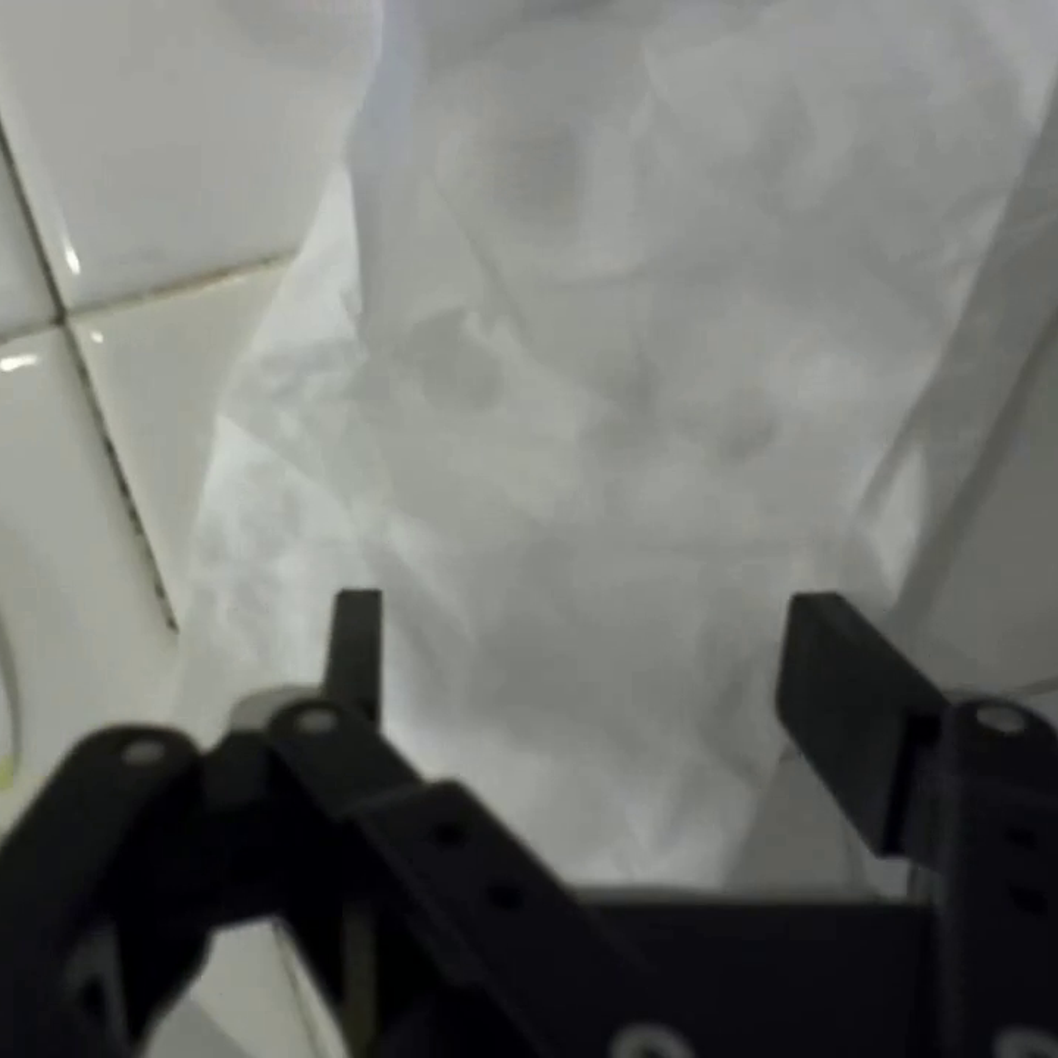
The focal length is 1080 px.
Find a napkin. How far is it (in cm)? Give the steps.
Location: (609, 384)
Opposite edges: (356, 120), (961, 482)
Span in pixels = √((961 − 356)² + (482 − 120)²) = 705 px
Actual span ≈ 11.5 cm
Depth = focal length × actual span ÷ span in pixels = 1080 × 11.5 ÷ 705 = 17.6 cm
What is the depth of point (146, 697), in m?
0.193
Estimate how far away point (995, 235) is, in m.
0.161
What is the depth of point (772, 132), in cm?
16.1
